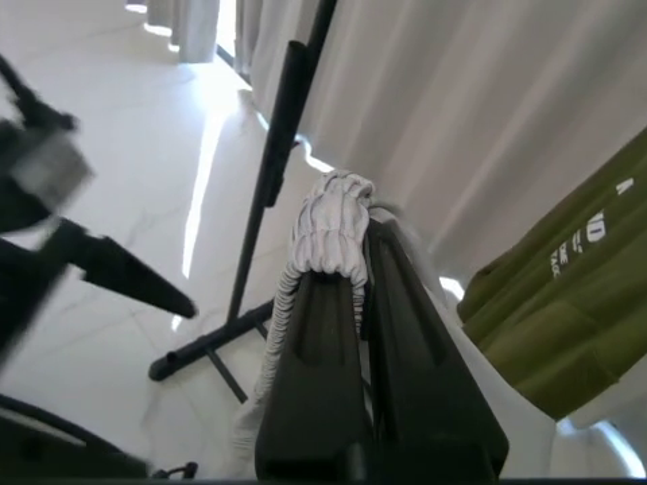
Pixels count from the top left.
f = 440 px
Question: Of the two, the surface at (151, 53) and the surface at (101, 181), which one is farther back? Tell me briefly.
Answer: The surface at (151, 53).

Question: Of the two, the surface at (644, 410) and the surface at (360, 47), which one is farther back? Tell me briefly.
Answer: The surface at (360, 47).

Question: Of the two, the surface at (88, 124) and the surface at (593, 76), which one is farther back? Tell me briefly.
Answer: The surface at (88, 124).

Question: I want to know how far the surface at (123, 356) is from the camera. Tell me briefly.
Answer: About 3.2 feet from the camera.

